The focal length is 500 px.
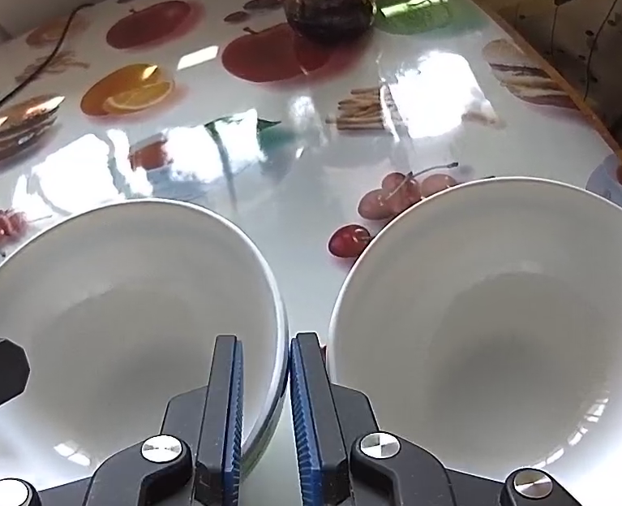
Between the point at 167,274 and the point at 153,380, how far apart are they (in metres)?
0.04

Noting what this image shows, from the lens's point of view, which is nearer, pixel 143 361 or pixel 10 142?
pixel 143 361

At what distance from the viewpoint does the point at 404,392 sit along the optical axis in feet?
0.48

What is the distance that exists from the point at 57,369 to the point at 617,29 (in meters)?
0.47

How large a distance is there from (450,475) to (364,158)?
193mm

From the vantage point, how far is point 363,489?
76 mm

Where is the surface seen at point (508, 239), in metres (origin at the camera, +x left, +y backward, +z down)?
(-0.063, -0.150, -0.004)

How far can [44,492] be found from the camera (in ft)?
0.22

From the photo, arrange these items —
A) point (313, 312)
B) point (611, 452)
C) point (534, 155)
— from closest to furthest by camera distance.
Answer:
point (611, 452) → point (313, 312) → point (534, 155)

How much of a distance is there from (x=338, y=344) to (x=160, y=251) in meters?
0.07

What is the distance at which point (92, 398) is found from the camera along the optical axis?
0.498 feet

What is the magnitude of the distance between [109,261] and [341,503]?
0.392 feet

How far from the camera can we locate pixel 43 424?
0.14m

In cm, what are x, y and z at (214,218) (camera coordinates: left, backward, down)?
(2.8, -14.5, -1.0)

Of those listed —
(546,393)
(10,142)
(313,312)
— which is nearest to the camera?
(546,393)

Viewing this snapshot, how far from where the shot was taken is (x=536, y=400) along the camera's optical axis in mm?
148

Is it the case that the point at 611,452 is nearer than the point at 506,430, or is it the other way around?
the point at 611,452

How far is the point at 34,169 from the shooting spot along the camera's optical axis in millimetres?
294

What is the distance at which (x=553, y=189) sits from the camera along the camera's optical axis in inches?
5.72

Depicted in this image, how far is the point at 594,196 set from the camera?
0.14 meters

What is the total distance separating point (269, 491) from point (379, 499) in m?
0.10

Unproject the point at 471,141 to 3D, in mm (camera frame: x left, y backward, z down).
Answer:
(-84, -246, -56)

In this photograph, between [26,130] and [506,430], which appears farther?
[26,130]
